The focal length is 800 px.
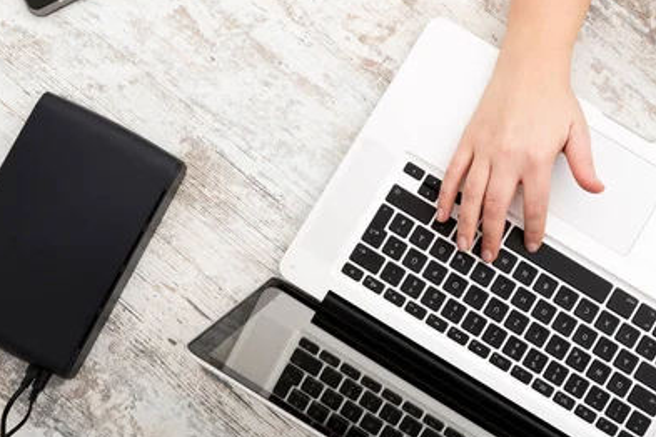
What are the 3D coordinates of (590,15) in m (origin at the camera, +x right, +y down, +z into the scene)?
(0.24, -0.19, 0.72)

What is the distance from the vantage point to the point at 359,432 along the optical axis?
26.5 inches

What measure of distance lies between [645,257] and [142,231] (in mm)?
430

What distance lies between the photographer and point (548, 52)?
26.6 inches

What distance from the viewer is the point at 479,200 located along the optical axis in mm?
667

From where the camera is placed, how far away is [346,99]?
73 cm

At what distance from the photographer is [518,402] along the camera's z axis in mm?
662

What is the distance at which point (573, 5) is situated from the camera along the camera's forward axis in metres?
0.68

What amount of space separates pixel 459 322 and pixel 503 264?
6 cm

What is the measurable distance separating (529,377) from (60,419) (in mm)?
419

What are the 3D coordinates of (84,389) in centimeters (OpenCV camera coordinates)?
(-22, 15, 74)

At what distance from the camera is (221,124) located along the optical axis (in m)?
0.74

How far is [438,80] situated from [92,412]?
429 mm

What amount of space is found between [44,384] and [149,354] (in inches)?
3.6

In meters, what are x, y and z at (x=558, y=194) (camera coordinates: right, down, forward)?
(0.20, -0.02, 0.68)

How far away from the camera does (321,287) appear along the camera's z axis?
0.70 m

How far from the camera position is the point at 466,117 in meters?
0.70

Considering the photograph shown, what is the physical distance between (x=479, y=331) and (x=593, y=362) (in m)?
0.10
